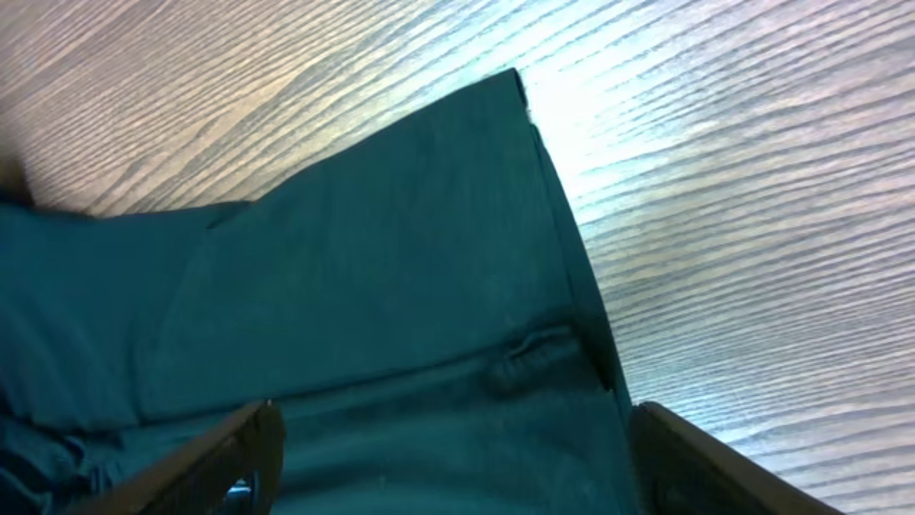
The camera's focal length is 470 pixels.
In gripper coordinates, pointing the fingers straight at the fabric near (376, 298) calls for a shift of 51 mm to the left and 79 mm down.
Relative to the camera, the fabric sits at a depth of 300 mm.
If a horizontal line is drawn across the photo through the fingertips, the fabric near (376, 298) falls above it.
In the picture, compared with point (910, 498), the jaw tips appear higher.
